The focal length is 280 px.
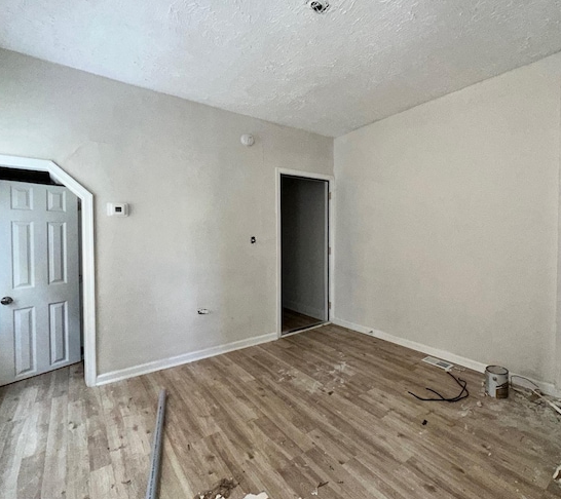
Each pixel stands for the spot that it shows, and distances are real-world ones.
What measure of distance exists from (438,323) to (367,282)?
0.99 metres

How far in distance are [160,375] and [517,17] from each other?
4032mm

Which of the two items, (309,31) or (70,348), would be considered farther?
(70,348)

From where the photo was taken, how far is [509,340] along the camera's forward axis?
260cm

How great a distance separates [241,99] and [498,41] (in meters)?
2.24

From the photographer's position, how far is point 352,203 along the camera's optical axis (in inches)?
157

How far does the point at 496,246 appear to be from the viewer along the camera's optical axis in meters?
2.63

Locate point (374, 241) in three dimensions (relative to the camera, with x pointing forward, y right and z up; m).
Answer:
(3.73, 1.24, 0.11)

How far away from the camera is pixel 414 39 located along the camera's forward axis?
6.52 ft

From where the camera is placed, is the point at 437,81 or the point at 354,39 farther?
the point at 437,81

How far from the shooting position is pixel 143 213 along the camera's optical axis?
2.83 m

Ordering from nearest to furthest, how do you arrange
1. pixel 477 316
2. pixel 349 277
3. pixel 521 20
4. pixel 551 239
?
pixel 521 20, pixel 551 239, pixel 477 316, pixel 349 277

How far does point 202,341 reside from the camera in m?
3.25

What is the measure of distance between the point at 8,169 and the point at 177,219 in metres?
2.03

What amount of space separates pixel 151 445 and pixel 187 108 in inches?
118

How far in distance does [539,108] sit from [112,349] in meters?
4.33

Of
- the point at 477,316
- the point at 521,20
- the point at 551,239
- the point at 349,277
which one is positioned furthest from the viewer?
the point at 349,277

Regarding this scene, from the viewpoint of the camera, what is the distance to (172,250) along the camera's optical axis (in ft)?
9.87

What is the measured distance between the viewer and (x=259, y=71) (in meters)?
2.44

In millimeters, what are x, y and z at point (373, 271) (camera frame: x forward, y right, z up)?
(3769, 1238, -285)

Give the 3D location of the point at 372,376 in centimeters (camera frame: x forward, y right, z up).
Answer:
(276, 89, -121)

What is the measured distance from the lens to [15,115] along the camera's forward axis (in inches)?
87.6
